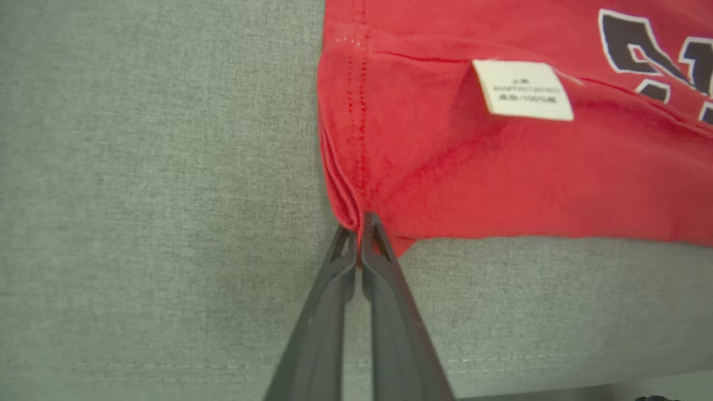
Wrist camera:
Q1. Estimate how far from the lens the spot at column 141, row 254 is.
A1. 9.4 centimeters.

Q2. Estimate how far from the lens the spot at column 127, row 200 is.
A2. 9.3 centimeters.

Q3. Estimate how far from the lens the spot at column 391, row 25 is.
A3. 11.5 centimeters.

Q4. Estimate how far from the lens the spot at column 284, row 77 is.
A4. 10.6 centimeters.

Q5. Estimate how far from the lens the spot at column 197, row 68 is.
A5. 10.3 centimeters.

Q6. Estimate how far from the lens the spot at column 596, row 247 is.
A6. 12.5 centimeters.

